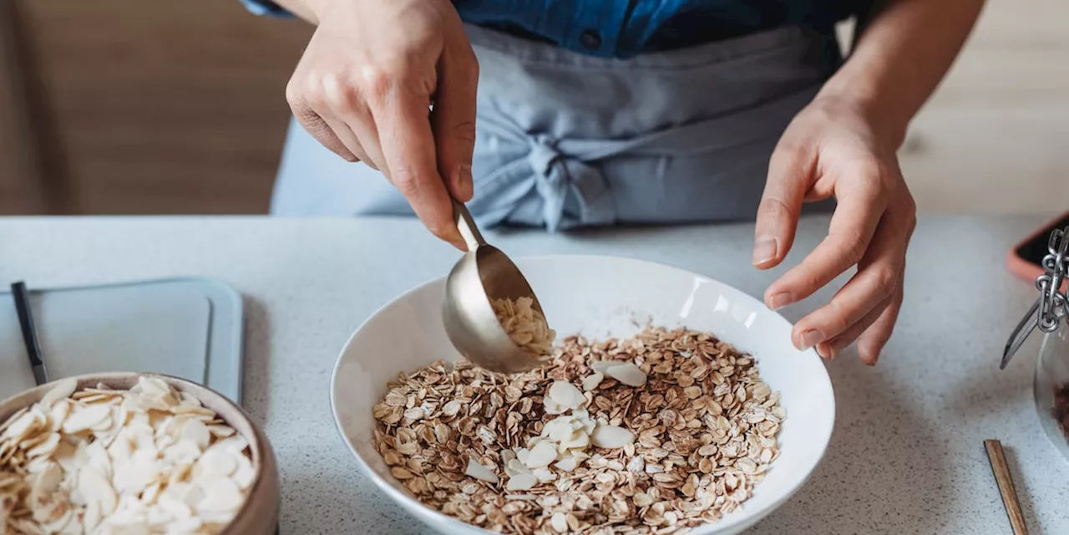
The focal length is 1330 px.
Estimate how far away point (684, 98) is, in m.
0.797
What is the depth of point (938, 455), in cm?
63.6
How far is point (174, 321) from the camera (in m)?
0.696
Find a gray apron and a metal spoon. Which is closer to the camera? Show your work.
Gray apron: at (601, 133), depth ≈ 80.2 cm
Metal spoon: at (478, 297), depth ≈ 61.7 cm
Compare the depths: 61.7 < 80.2
Closer: metal spoon
